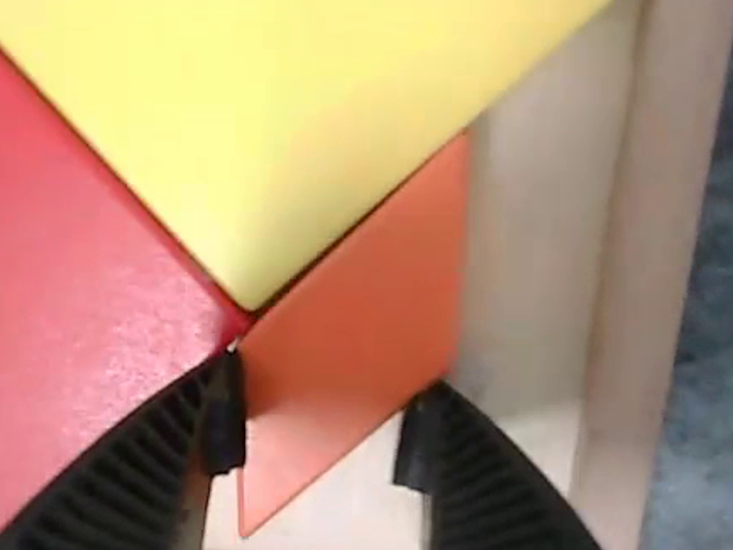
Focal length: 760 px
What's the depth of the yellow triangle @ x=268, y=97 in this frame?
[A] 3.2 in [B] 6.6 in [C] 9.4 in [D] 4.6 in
D
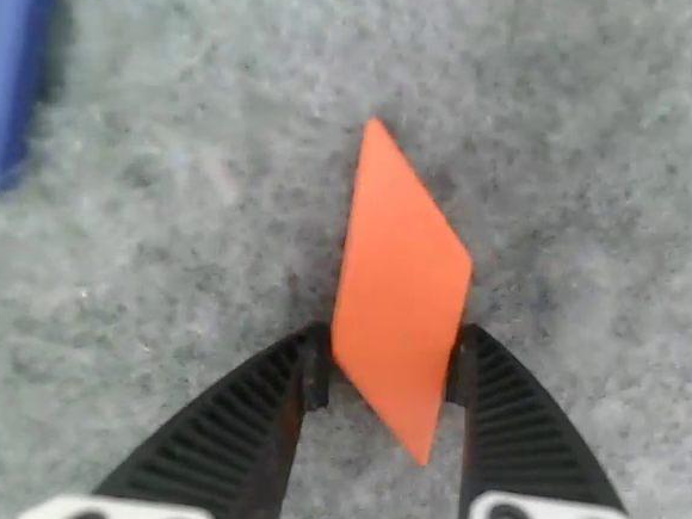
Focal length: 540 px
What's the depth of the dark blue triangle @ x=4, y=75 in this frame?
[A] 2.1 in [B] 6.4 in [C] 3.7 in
C
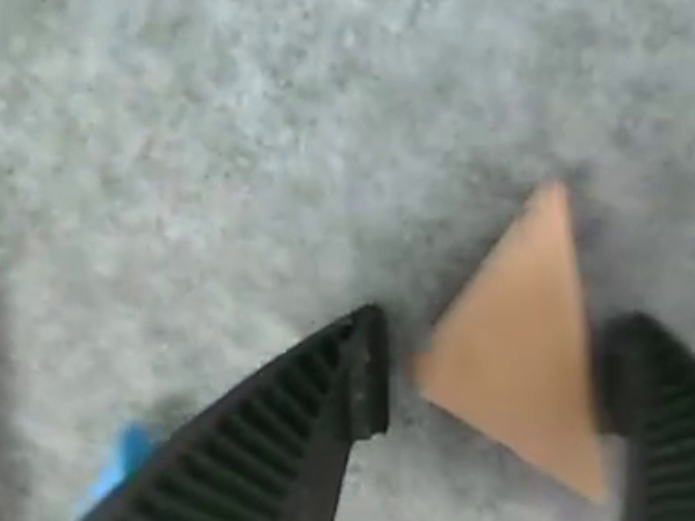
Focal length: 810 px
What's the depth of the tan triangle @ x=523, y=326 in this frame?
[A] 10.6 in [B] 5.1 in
B
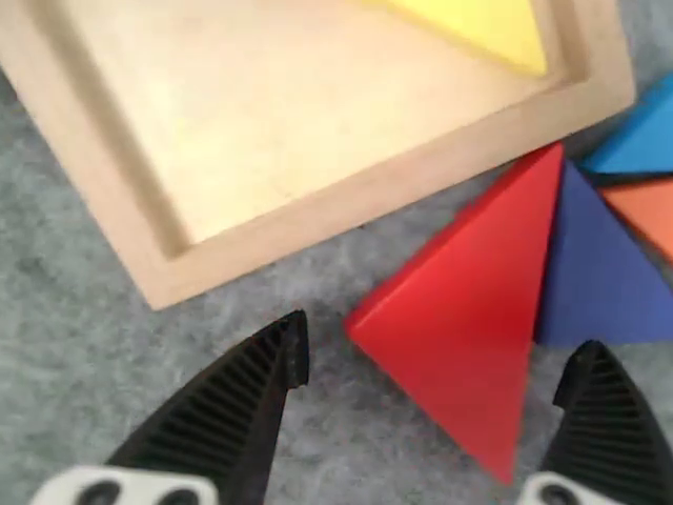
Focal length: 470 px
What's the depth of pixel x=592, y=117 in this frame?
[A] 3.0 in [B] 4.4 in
B
